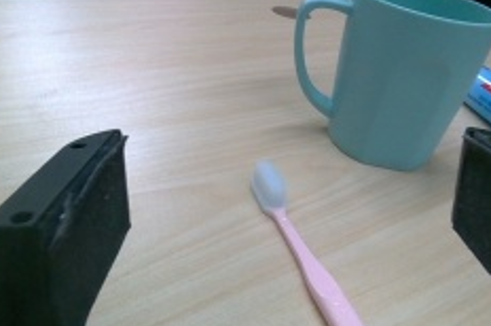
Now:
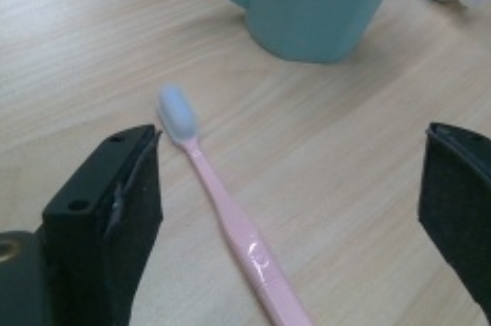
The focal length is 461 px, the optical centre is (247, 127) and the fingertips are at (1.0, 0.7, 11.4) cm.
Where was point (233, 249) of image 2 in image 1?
[317, 302]
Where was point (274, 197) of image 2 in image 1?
[356, 268]
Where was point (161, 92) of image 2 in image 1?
[256, 165]
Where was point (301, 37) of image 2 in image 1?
[380, 141]
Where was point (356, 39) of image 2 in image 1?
[429, 153]
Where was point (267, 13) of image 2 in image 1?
[350, 120]
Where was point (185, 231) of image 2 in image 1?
[267, 285]
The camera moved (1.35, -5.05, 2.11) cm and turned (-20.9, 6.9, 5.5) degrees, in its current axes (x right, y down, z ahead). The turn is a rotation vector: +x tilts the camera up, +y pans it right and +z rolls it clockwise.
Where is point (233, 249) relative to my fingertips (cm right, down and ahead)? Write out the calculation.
Match in image 1: (317, 302)
Lens distortion: small
Corrected for the turn = (317, 302) rotated by (20.9, -6.9, -5.5) degrees = (265, 121)
Parallax in y = 121 - 249 = -128 px
Pixels from centre = 121 - 127 = -6 px
Depth = (focal length · move down - pixels from centre · move ahead) / parallax = (461 · (-5.05) - (-6) · 2.11) / (-128) = (-2328.05 - (-12.66)) / (-128) = -2315.39 / (-128) = 18.1 cm
Right of the camera = (x - centre x) · depth / focal length = (233 - 247) · 18.1 / 461 = -0.5 cm
Down from the camera = (y - centre y) · depth / focal length = (249 - 127) · 18.1 / 461 = 4.8 cm
From the fingertips = (right, down, depth) - fingertips = (-0.5, 4.8, 18.1) - (1.0, 0.7, 11.4) = (-1.5, 4.1, 6.7) cm
Would closing now pinch that exact spot? no
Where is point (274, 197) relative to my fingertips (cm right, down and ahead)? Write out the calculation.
Match in image 1: (356, 268)
Lens distortion: small
Corrected for the turn = (356, 268) rotated by (20.9, -6.9, -5.5) degrees = (300, 87)
Parallax in y = 87 - 197 = -110 px
Pixels from centre = 87 - 127 = -40 px
Depth = (focal length · move down - pixels from centre · move ahead) / parallax = (461 · (-5.05) - (-40) · 2.11) / (-110) = (-2328.05 - (-84.4)) / (-110) = -2243.65 / (-110) = 20.4 cm
Right of the camera = (x - centre x) · depth / focal length = (274 - 247) · 20.4 / 461 = 1.2 cm
Down from the camera = (y - centre y) · depth / focal length = (197 - 127) · 20.4 / 461 = 3.1 cm
From the fingertips = (right, down, depth) - fingertips = (1.2, 3.1, 20.4) - (1.0, 0.7, 11.4) = (0.2, 2.4, 9.0) cm
Would closing now pinch that exact spot? no
